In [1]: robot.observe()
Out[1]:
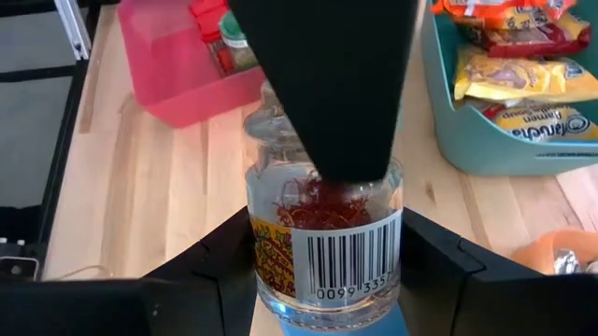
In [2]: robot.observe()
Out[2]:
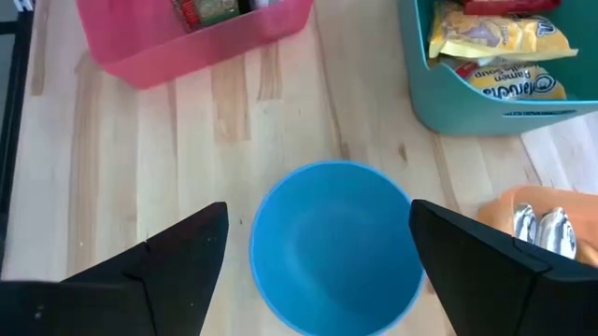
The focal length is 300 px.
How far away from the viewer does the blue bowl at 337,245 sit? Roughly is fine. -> 12 in, roughly.
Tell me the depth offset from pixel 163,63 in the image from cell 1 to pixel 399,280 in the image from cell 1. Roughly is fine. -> Roughly -14 in.
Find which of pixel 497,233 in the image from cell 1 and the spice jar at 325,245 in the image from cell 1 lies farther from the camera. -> Pixel 497,233 in the image from cell 1 sits farther back.
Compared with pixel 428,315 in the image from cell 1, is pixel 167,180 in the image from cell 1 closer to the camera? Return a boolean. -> false
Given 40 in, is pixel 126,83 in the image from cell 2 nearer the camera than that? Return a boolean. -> true
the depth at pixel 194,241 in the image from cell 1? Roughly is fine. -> I'd say 14 in.
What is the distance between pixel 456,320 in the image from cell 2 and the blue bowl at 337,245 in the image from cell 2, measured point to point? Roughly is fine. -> Somewhere around 9 in.
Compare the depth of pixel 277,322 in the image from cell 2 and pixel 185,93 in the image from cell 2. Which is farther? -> pixel 185,93 in the image from cell 2
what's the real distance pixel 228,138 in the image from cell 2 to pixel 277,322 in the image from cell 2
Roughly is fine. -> Approximately 8 in.
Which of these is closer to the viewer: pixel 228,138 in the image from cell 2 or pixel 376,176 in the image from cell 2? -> That would be pixel 376,176 in the image from cell 2.
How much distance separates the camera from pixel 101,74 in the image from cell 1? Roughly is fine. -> Approximately 17 in.
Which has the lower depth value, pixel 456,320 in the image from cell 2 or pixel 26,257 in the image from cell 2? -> Pretty sure it's pixel 456,320 in the image from cell 2.
